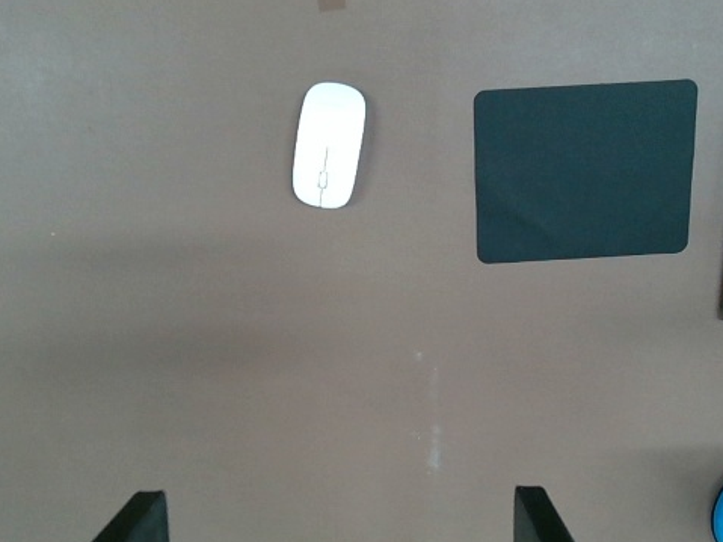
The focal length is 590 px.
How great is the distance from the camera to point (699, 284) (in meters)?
0.568

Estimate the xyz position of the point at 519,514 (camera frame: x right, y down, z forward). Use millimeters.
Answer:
(38, 59, 139)

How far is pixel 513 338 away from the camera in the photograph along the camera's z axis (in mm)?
585

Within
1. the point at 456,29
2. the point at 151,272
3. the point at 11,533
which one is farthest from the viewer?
the point at 11,533

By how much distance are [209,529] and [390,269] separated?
1.161 ft

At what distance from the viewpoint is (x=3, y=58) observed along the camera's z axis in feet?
1.749

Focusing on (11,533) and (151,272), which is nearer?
(151,272)

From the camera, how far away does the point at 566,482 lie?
62.2 cm

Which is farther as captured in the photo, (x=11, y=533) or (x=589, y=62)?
(x=11, y=533)

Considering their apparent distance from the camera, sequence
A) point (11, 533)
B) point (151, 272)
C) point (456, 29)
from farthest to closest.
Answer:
point (11, 533)
point (151, 272)
point (456, 29)

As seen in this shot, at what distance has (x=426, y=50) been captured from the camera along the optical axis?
20.63 inches

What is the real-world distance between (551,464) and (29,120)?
620 mm

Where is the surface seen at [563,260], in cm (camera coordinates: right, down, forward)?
(19.8, -1.0, 56.5)

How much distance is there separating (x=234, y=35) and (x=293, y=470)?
0.436 m

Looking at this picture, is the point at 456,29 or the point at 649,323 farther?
the point at 649,323

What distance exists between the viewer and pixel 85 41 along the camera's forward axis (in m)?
0.528

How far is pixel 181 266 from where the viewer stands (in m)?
0.575

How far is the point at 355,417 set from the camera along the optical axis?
1.999ft

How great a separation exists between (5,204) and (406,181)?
1.254 feet

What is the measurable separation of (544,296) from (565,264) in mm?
37

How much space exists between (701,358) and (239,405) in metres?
0.479

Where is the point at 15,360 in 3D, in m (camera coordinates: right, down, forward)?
(-0.351, 0.091, 0.601)

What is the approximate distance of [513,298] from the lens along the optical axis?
57.6 cm
